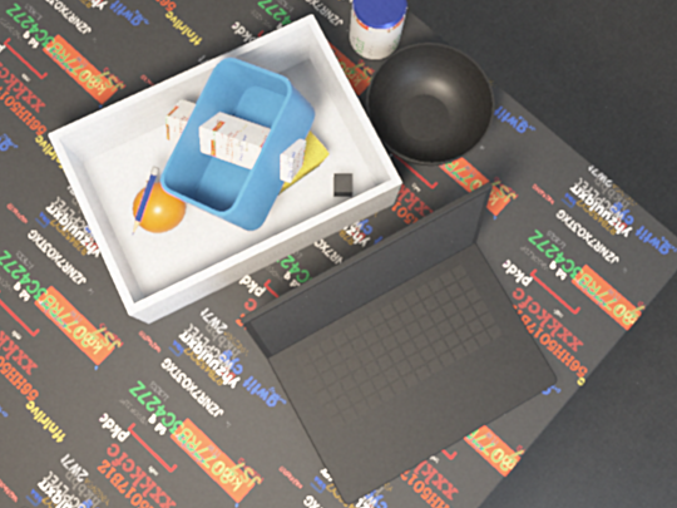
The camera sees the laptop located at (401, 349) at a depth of 114.0 cm.
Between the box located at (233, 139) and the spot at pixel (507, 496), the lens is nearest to the box located at (233, 139).
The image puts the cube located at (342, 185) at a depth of 115.8 cm.
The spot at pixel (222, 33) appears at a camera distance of 122.4 cm.
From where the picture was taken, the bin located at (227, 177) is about 109.0 cm away.
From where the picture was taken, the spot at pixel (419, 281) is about 115.6 cm away.
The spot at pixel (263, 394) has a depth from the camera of 113.7 cm.
